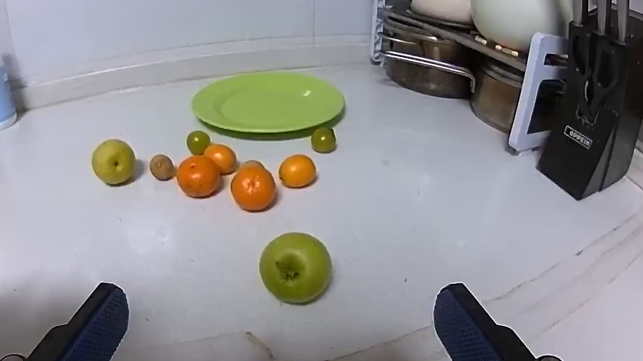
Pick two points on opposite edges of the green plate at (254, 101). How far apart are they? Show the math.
Real size: about 22.0 cm
Opposite edges: (192, 102), (344, 102)
Size in the image = 344 - 192 = 152 px
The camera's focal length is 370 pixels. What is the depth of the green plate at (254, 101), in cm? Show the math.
Distance from the camera = focal length * real size / size in the image = 370 * 22.0 / 152 = 53.6 cm
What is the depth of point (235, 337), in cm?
23.5
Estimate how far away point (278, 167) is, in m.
0.42
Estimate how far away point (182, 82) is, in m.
0.66
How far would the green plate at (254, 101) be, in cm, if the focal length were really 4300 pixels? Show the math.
Distance from the camera = focal length * real size / size in the image = 4300 * 22.0 / 152 = 622.4 cm
